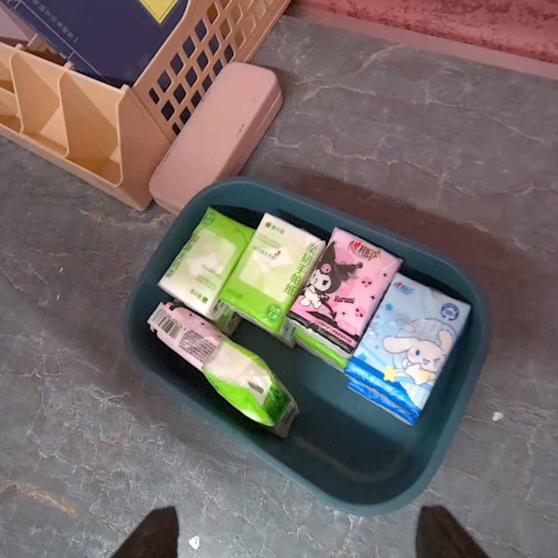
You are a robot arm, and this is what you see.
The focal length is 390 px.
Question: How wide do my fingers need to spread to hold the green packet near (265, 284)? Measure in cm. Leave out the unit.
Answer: 5.2

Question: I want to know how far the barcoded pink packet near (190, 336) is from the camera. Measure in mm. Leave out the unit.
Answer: 293

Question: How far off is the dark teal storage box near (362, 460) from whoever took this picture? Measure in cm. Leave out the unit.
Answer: 28.8

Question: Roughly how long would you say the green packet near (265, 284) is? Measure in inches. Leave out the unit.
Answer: 2.9

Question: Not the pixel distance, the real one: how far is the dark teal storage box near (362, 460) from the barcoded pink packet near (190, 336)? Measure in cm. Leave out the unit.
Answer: 15.3

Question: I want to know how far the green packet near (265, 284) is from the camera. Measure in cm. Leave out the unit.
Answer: 28.8

